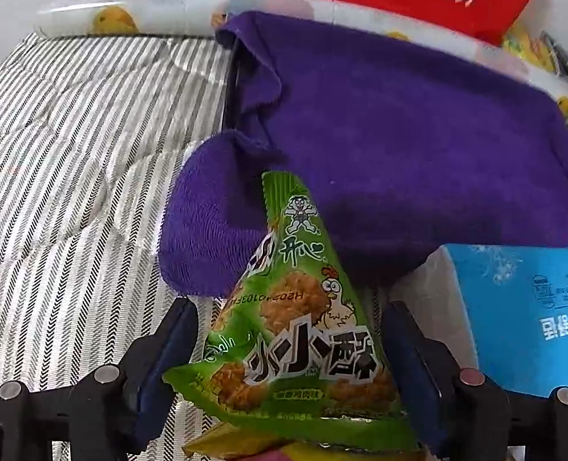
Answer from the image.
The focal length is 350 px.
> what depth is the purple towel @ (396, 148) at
23.5cm
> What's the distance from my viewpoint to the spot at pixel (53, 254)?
15.7cm
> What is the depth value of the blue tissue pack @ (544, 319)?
11.5cm
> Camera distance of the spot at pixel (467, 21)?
29.0cm
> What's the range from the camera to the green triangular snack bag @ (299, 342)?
8.8cm
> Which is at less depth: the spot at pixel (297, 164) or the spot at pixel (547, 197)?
the spot at pixel (297, 164)
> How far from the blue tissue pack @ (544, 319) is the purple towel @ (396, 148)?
15.7cm
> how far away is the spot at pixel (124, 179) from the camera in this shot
18.8cm
